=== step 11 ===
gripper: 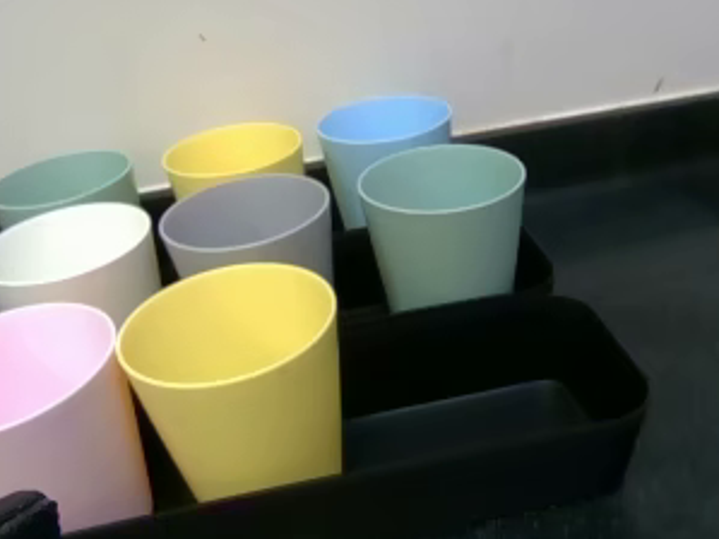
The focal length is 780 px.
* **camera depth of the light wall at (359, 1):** 492 millimeters.
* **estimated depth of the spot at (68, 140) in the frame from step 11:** 507 millimeters.
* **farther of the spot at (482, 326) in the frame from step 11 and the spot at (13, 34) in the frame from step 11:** The spot at (13, 34) in the frame from step 11.
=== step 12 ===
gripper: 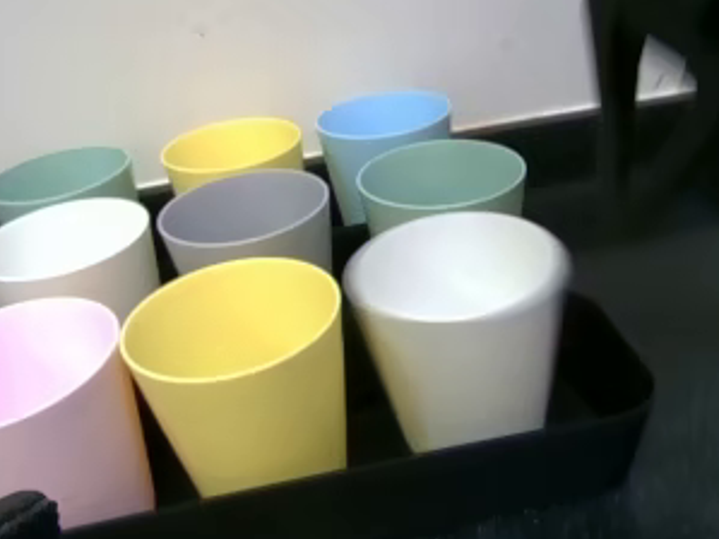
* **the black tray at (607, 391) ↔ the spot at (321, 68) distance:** 282 millimeters.
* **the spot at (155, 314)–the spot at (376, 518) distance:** 115 millimeters.
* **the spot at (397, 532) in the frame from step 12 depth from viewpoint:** 289 millimeters.
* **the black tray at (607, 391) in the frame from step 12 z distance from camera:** 320 millimeters.
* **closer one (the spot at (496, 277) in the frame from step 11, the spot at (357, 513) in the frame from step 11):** The spot at (357, 513) in the frame from step 11.
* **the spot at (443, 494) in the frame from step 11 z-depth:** 283 millimeters.
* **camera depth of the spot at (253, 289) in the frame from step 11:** 320 millimeters.
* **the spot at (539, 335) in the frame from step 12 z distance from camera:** 282 millimeters.
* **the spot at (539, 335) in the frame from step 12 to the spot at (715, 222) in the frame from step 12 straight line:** 249 millimeters.
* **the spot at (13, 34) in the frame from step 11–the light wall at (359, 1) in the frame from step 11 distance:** 207 millimeters.
